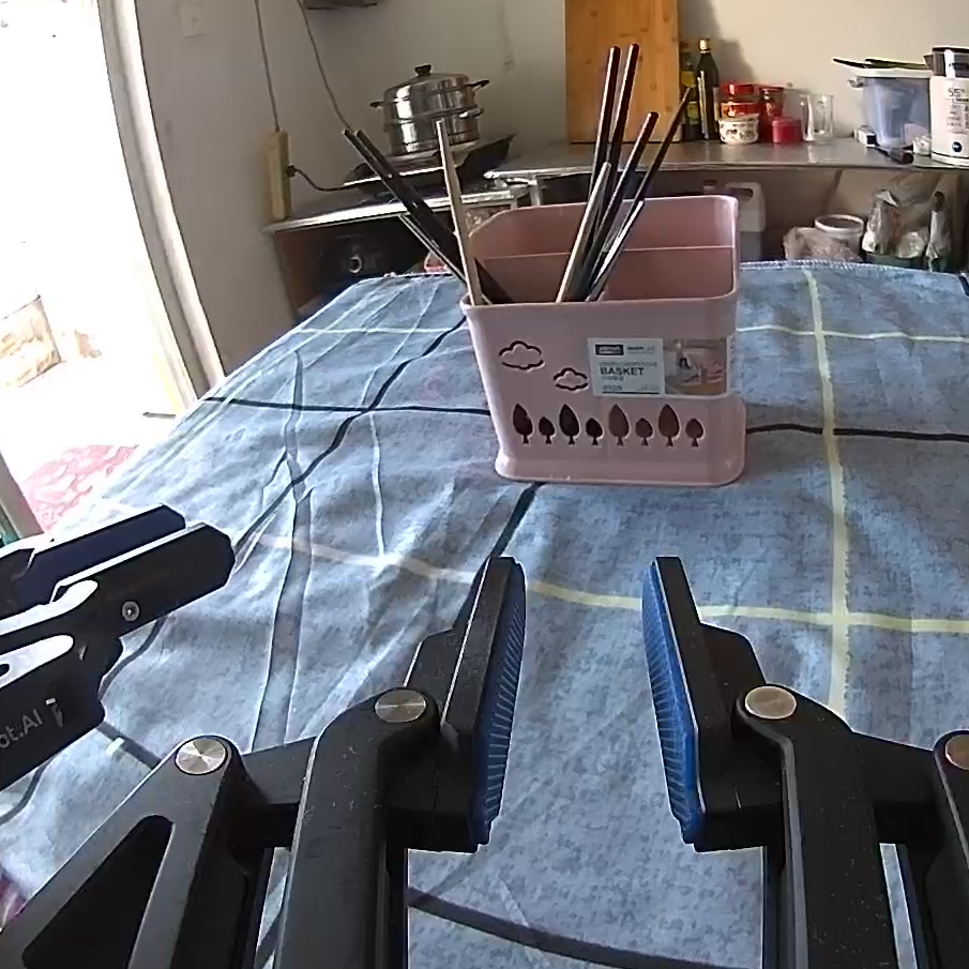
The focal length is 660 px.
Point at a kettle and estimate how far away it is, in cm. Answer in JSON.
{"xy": [959, 88], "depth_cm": 100.0}
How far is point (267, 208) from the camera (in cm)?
153.9
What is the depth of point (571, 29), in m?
1.541
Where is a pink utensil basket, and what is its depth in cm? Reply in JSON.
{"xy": [615, 388], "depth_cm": 35.1}
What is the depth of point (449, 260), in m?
0.354
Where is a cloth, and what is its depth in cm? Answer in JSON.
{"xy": [948, 538], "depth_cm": 28.5}
